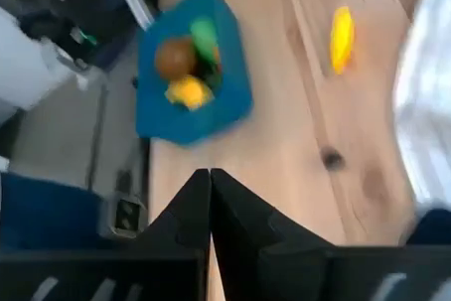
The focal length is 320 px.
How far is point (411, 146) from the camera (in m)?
0.231
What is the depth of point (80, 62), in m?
0.768
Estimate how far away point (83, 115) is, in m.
2.652
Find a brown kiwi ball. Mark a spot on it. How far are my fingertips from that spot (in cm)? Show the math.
Where the fingertips would meet: at (212, 181), depth ≈ 10.9 cm
Brown kiwi ball: at (174, 61), depth ≈ 38.0 cm
Ahead = object depth - fingertip depth = 38.0 - 10.9 = 27.1 cm
Right of the fingertips ≈ -1.9 cm
Down from the fingertips ≈ -9.6 cm
Total distance = sqrt(ahead^2 + right^2 + down^2) = sqrt(27.1^2 + (-1.9)^2 + (-9.6)^2) = 28.8 cm
